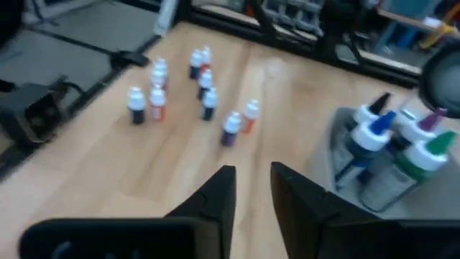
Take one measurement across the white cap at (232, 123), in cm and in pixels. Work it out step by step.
Real span ≈ 2.6 cm
Opposite edges: (229, 133), (236, 112)
Span in the image = √((236 - 229)² + (133 - 112)²) = 22 px
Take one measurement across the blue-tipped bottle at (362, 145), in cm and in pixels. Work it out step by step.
Real span ≈ 3.1 cm
Opposite edges: (351, 132), (373, 158)
Span in the image = √((373 - 351)² + (158 - 132)²) = 34 px
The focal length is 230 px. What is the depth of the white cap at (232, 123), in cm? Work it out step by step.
Distance = focal length × real span / span in the image = 230 × 2.6 / 22 = 27.2 cm
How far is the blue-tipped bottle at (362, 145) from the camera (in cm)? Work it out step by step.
Distance = focal length × real span / span in the image = 230 × 3.1 / 34 = 21.0 cm
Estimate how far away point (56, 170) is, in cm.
22.7
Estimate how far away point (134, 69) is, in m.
0.38
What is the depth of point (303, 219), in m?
0.07
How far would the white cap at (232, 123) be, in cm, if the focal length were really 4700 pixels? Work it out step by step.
Distance = focal length × real span / span in the image = 4700 × 2.6 / 22 = 555.5 cm
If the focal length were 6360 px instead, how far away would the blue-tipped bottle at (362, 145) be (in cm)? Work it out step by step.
Distance = focal length × real span / span in the image = 6360 × 3.1 / 34 = 579.9 cm
